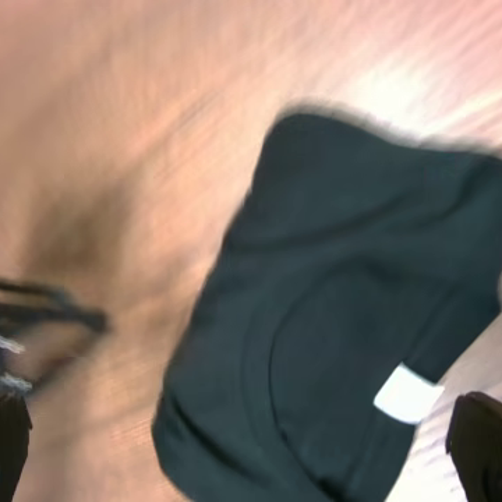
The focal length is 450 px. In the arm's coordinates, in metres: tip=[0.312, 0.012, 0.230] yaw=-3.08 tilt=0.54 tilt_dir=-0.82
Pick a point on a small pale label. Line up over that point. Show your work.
Small pale label: at (407, 395)
Spot straight below the gripper: (358, 296)
Offset right in the image ~ 0.030 m
Offset up in the image ~ -0.061 m
Image right, in the arm's axes = (cos(yaw), sin(yaw)) = (cos(-3.08), sin(-3.08)) = (-0.998, -0.062)
Image up, in the arm's axes = (-sin(yaw), cos(yaw)) = (0.062, -0.998)
Move = offset right * image right + offset up * image up = 0.030 * (-0.998, -0.062) + (-0.061) * (0.062, -0.998) = (-0.034, 0.059) m
Target = tip + move = (0.312, 0.012) + (-0.034, 0.059) = (0.278, 0.071) m
Distance to move = sqrt((-0.034)**2 + 0.059**2) = 0.068 m
Lined up to begin with (within 0.02 m)? 0.068 >= 0.02, so no
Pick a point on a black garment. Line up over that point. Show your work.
Black garment: at (349, 292)
Spot straight below the gripper: (358, 296)
Offset right in the image ~ -0.006 m
Offset up in the image ~ 0.002 m
Image right, in the arm's axes = (cos(yaw), sin(yaw)) = (cos(-3.08), sin(-3.08)) = (-0.998, -0.062)
Image up, in the arm's axes = (-sin(yaw), cos(yaw)) = (0.062, -0.998)
Move = offset right * image right + offset up * image up = -0.006 * (-0.998, -0.062) + 0.002 * (0.062, -0.998) = (0.006, -0.002) m
Target = tip + move = (0.312, 0.012) + (0.006, -0.002) = (0.318, 0.010) m
Distance to move = sqrt(0.006**2 + (-0.002)**2) = 0.006 m
Lined up to begin with (within 0.02 m)? 0.006 < 0.02, so yes
